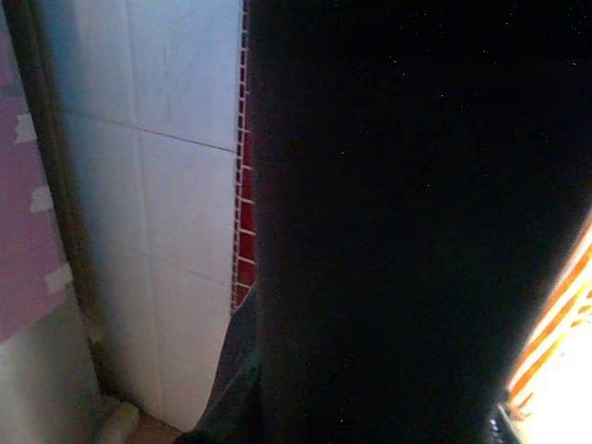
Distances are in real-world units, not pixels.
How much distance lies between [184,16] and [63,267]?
476 mm

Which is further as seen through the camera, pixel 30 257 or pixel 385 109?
pixel 30 257

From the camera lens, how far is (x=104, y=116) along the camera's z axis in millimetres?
586

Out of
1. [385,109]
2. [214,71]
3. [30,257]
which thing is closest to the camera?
[385,109]

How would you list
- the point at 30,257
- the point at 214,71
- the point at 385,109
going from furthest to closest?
the point at 30,257 > the point at 214,71 > the point at 385,109

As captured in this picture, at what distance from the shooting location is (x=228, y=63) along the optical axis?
469 mm

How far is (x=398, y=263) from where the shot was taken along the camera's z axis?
1.99 inches

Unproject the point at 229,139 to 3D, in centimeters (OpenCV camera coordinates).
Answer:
(-9.4, -10.6, 51.3)

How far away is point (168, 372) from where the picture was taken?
0.810m

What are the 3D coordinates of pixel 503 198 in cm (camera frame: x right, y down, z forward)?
(2.5, -0.2, 4.5)

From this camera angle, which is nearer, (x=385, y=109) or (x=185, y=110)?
(x=385, y=109)

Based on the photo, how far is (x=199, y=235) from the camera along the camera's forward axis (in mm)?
610

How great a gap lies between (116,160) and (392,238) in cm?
65.5

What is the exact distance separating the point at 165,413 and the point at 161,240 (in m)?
0.491

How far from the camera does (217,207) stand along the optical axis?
57.0cm

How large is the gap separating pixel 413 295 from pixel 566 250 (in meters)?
0.020

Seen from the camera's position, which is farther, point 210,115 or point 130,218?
point 130,218

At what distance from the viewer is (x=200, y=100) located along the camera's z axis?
1.665 feet

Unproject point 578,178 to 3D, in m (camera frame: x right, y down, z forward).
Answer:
(0.032, -0.004, 0.043)

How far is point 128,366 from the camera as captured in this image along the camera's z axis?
86.3 cm

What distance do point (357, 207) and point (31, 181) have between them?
2.131ft

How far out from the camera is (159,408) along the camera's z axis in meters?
0.883

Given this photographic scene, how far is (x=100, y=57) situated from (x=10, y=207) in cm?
25.1
